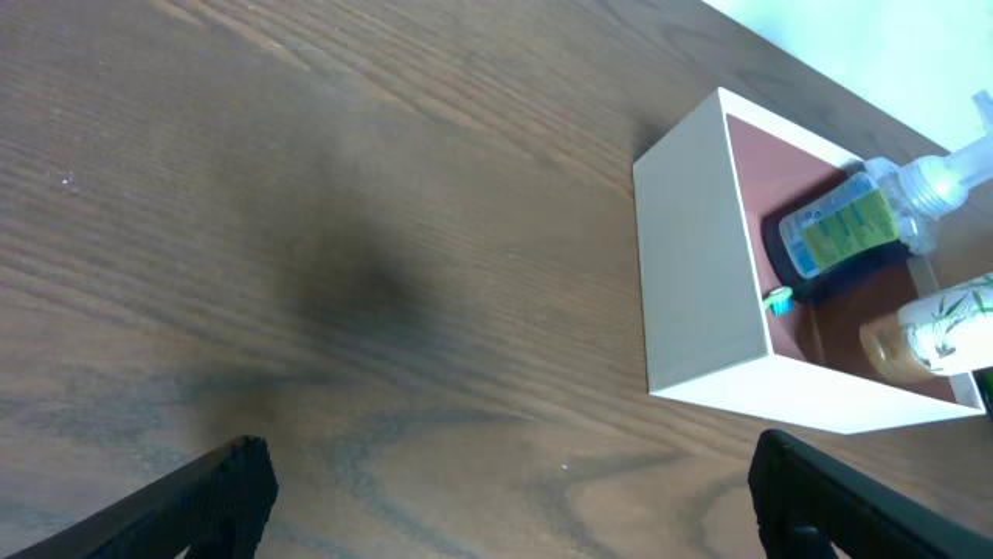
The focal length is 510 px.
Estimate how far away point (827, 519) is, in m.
0.073
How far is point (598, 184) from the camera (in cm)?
38.1
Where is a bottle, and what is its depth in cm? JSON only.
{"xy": [854, 232], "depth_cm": 36.5}
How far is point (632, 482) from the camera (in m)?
0.292
